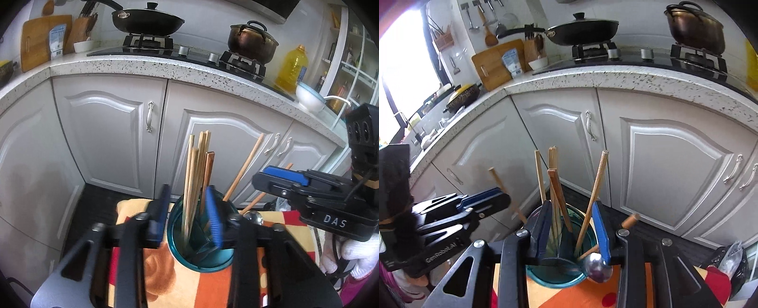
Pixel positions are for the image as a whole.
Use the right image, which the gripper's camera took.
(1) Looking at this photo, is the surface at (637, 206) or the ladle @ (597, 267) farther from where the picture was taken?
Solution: The surface at (637, 206) sits farther back.
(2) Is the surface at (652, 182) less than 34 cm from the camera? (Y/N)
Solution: N
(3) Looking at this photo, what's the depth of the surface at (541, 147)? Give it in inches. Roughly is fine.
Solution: Looks like 31 in.
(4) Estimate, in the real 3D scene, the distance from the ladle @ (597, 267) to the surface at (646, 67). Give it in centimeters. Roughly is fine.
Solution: Around 38 cm, point to point.
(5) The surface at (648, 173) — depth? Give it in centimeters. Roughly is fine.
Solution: 42 cm from the camera.
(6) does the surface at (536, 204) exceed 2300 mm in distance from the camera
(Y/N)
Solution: N
